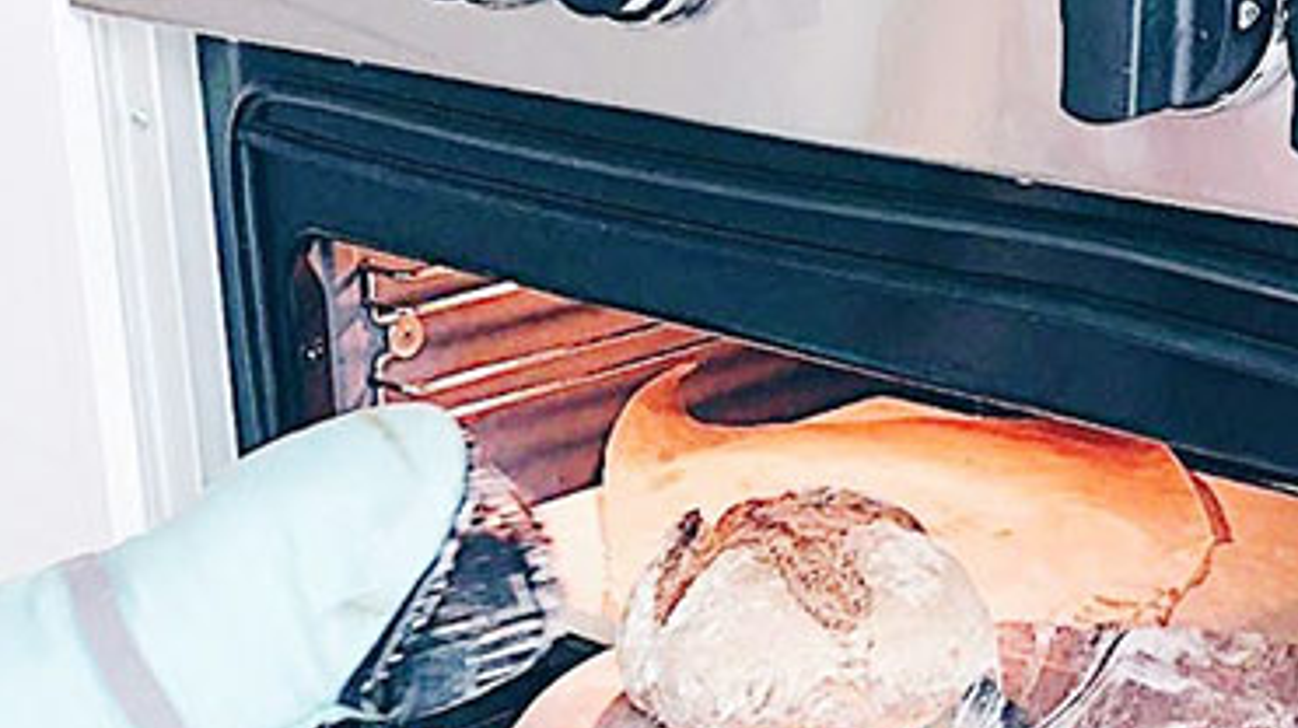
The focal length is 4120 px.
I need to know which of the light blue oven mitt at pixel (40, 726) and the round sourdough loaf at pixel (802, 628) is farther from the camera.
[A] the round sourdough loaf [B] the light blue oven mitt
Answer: [A]
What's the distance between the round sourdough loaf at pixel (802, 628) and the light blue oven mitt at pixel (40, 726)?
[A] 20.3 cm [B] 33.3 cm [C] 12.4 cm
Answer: [B]
